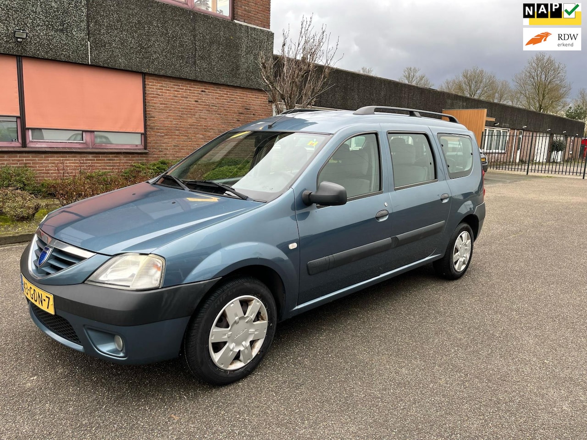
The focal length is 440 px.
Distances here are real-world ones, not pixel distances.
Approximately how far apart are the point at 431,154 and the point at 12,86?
8166 millimetres

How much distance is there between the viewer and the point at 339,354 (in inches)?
127

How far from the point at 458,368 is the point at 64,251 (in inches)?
107

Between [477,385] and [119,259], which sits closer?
[119,259]

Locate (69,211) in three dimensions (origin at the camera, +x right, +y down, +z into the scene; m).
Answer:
(-1.64, -0.06, 3.20)

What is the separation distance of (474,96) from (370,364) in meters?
45.3

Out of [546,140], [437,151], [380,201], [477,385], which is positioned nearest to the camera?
[477,385]

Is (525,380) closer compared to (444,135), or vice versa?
(525,380)

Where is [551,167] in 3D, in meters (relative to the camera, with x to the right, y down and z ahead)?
(16.59, -3.35, 28.12)

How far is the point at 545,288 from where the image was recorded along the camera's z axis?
4.82 m

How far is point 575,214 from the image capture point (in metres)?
9.90

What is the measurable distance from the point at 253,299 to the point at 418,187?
213 cm

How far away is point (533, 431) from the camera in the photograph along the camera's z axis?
2.45 meters

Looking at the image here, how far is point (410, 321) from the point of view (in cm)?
385

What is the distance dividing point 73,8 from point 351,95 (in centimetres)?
1036

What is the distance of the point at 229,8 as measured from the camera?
11.7 metres

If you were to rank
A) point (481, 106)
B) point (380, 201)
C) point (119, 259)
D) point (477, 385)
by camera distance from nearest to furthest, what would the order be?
point (119, 259) < point (477, 385) < point (380, 201) < point (481, 106)

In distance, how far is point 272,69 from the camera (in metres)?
10.7

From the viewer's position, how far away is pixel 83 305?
2.40 metres

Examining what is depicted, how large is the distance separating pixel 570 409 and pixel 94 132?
9.81 metres

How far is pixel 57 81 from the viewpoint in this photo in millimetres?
8992

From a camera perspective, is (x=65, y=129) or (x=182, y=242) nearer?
(x=182, y=242)

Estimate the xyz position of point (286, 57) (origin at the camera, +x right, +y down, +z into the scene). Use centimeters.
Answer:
(-15, -373, 1008)
